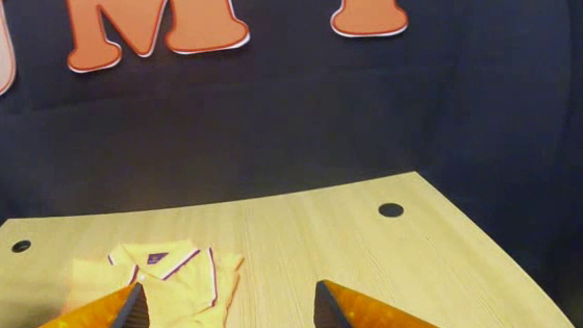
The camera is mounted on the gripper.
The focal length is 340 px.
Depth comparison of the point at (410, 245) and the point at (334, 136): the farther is the point at (334, 136).
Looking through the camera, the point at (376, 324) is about 4.4 inches away.
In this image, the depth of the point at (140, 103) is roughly 23.3 inches.
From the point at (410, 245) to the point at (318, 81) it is 15.0 inches.
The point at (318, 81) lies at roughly 24.8 inches from the camera.
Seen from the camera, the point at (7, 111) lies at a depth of 21.1 inches.
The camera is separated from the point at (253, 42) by 22.3 inches.
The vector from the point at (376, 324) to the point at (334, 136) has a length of 24.0 inches.
